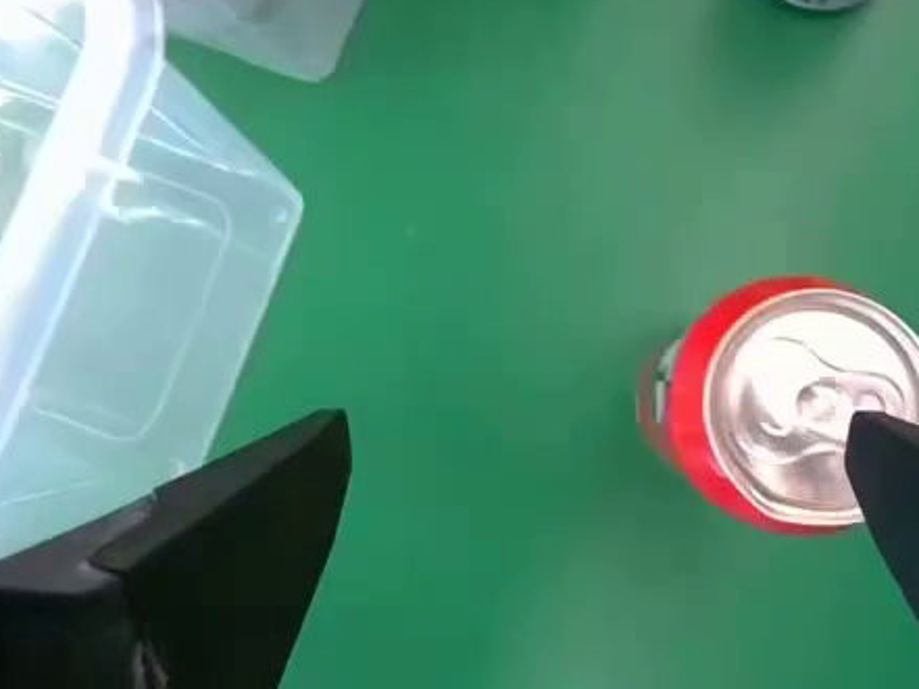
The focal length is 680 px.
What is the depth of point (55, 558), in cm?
6.0
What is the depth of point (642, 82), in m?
0.291
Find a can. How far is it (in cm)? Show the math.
Position in the image: (797, 354)
Endpoints: (701, 492), (885, 308)
Apparent size = √((885 − 701)² + (492 − 308)²) = 260 px
Real size ≈ 6.3 cm
Depth = focal length × real size / apparent size = 680 × 6.3 / 260 = 16.5 cm
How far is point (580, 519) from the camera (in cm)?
27.4
